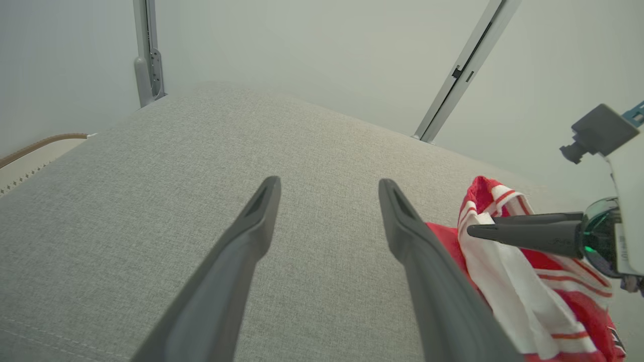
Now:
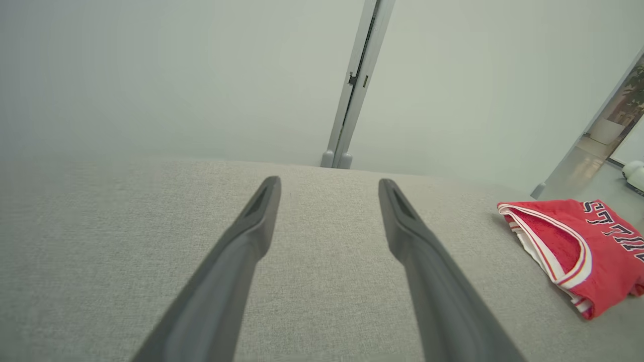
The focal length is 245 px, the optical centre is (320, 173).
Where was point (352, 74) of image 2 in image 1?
[458, 68]
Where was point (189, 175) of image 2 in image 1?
[325, 115]
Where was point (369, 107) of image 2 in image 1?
[466, 102]
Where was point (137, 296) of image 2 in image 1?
[308, 168]
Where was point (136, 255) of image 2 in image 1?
[303, 148]
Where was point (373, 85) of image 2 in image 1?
[478, 80]
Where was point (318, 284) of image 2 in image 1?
[418, 200]
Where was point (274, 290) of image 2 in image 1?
hidden
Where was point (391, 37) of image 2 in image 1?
[506, 39]
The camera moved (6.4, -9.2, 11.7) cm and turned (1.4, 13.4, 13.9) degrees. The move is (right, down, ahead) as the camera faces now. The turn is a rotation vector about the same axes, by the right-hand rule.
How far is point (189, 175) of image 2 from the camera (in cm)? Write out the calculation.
In image 1: (325, 115)
Lens distortion: small
With the camera's turn undone = (325, 115) rotated by (-1.4, -13.4, -13.9) degrees = (254, 127)
Disparity in x = 254 - 189 = 65 px
Pixels from centre = 254 - 320 = -66 px
Depth = (focal length × move right - pixels from centre × move ahead) / disparity = (245 × 6.4 - (-66) × 11.7) / 65 = (1568 - (-772.2)) / 65 = 2340.2 / 65 = 36.0 cm
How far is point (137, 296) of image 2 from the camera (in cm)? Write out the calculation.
In image 1: (308, 168)
Lens distortion: too large to triangulate
Depth ≈ 20.4 cm
